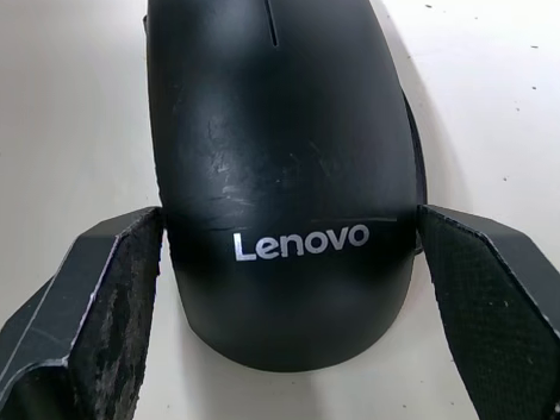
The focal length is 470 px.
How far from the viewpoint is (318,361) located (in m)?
0.10

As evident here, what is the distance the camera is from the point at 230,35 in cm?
11.0

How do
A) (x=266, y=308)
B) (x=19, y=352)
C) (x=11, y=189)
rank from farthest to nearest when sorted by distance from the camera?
(x=11, y=189), (x=266, y=308), (x=19, y=352)

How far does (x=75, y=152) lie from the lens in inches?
4.72

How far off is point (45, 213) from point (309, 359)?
7.1 centimetres

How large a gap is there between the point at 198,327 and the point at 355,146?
0.05 metres

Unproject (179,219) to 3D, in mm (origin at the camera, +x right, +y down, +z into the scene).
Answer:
(-22, 2, 101)

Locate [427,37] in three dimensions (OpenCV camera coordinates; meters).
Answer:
(0.046, -0.055, 0.148)

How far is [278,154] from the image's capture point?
3.88 inches

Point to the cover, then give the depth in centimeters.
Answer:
(274, 148), 9.9 centimeters

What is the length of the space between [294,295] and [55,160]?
0.240 feet

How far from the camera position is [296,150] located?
9.9 cm

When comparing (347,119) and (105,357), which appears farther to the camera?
(347,119)

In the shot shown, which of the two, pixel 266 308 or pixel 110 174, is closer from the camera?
pixel 266 308

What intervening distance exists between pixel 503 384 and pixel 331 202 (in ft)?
0.14

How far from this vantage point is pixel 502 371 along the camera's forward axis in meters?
0.07

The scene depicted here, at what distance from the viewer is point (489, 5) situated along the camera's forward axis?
15.6 cm

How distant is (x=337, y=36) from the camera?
0.373 ft
